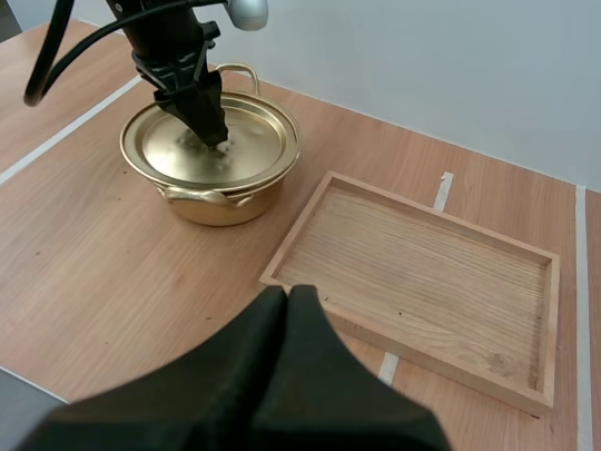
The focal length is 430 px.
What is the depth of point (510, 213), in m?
0.51
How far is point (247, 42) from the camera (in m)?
0.60
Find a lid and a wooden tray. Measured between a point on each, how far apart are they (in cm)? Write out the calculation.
Lid: at (159, 145), depth ≈ 41.8 cm
Wooden tray: at (455, 297), depth ≈ 40.9 cm
Difference across the image ≈ 32.0 cm
Depth difference = 41.8 − 40.9 = 0.9 cm
Straight-line distance = √(difference across the image² + depth difference²) = √(32.0² + 0.9²) = 32.0 cm
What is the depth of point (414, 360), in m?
0.37
